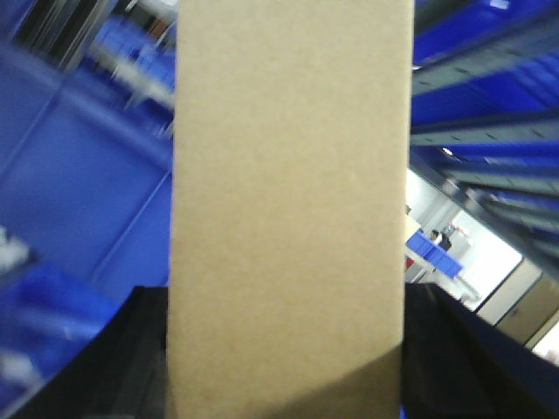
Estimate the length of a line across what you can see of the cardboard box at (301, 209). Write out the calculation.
True span: about 4.7 cm
Opposite edges: (172, 205), (404, 213)
Apparent span = sqrt((404 - 172)^2 + (213 - 205)^2) = 232 px
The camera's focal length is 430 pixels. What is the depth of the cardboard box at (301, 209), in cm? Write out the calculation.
Distance from the camera = focal length * true span / apparent span = 430 * 4.7 / 232 = 8.7 cm
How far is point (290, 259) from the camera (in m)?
0.086
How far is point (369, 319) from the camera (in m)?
0.086
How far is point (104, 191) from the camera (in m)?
0.465
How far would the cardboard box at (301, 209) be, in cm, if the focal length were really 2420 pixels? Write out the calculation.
Distance from the camera = focal length * true span / apparent span = 2420 * 4.7 / 232 = 49.0 cm
